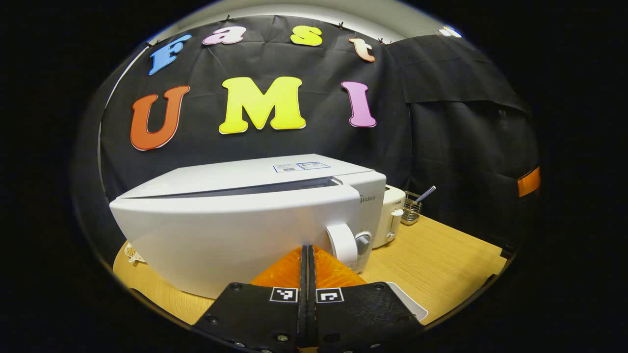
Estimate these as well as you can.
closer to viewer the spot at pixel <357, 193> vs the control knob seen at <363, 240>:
the spot at pixel <357, 193>
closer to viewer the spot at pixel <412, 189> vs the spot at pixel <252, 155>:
the spot at pixel <252, 155>
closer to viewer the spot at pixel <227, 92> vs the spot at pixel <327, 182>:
the spot at pixel <327, 182>
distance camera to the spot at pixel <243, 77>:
476 mm
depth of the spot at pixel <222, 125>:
489 mm
